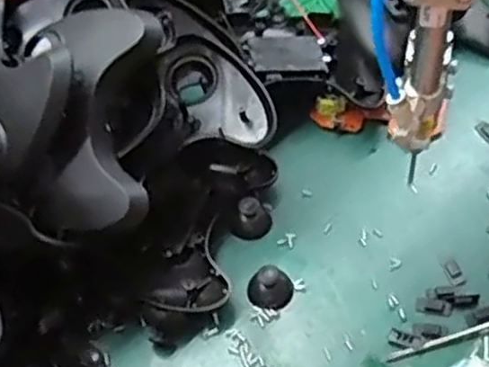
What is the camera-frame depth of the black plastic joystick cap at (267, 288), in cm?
41.5
